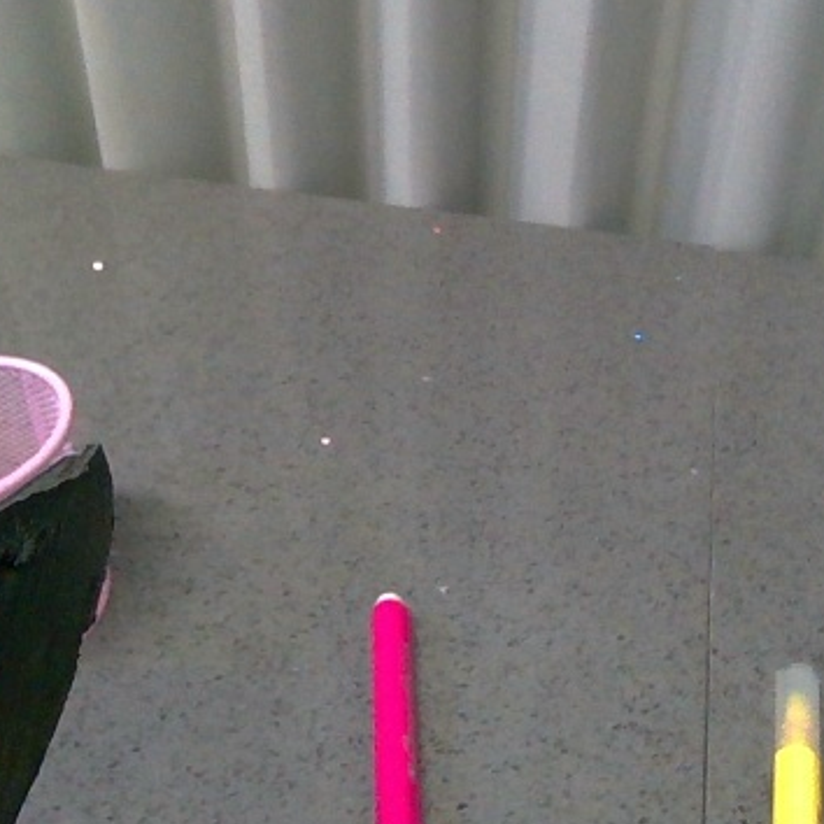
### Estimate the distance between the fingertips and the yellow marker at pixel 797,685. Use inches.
12.4 inches

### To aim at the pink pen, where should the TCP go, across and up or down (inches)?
Left by 0.5 inches; down by 9.2 inches

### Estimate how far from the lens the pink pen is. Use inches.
12.2 inches

